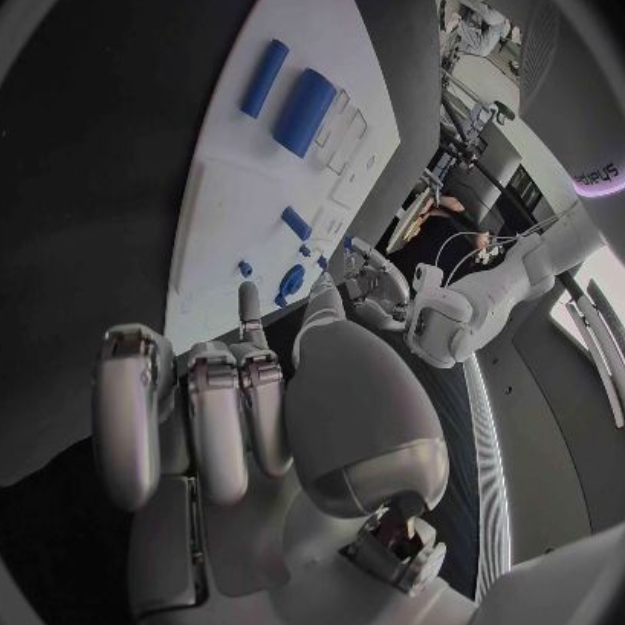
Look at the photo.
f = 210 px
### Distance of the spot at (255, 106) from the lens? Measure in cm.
12

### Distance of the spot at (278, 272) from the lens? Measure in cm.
33

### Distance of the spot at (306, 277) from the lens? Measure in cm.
43

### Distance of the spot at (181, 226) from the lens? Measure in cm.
15

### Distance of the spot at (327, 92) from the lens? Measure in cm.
13

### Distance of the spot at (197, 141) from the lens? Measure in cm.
12

